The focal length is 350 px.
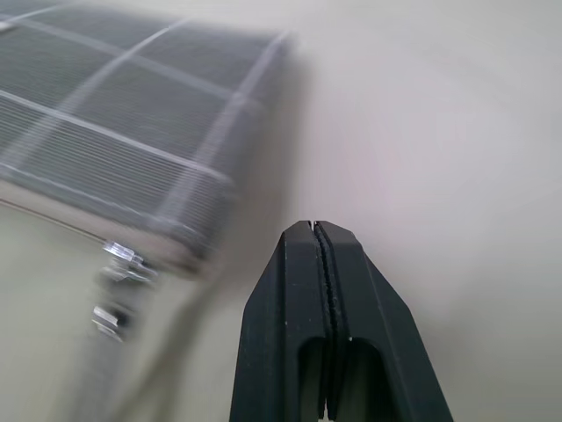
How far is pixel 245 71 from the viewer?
0.484 feet

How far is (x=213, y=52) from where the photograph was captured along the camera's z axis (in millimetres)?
154

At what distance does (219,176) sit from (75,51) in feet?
0.29

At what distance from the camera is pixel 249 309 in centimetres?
6.3

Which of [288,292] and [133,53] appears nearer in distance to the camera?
[288,292]

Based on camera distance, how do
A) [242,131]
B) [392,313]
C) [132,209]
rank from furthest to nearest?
[242,131] > [132,209] > [392,313]

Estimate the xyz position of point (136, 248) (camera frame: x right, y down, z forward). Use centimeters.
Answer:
(-3.7, 1.0, 9.2)

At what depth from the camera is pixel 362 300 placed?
0.06 metres

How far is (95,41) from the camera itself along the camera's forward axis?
14.3cm

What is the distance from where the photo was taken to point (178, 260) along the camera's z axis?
92mm

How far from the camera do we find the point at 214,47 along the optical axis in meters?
0.16

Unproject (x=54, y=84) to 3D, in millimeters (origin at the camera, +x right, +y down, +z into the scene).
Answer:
(-78, -45, 121)

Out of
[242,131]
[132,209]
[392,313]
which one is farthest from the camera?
[242,131]

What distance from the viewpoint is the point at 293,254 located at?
0.07 meters

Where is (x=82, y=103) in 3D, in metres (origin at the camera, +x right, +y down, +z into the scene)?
(-0.066, -0.036, 0.117)

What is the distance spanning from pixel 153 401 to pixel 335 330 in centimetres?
6.2

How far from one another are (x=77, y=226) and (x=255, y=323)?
65 mm

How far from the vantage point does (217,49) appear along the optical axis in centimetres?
15.5

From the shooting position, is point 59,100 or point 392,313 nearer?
point 392,313

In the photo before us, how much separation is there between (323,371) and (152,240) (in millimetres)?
54

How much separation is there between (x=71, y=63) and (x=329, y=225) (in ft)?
0.39

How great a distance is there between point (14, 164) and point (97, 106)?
0.03 metres

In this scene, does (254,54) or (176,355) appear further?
(254,54)
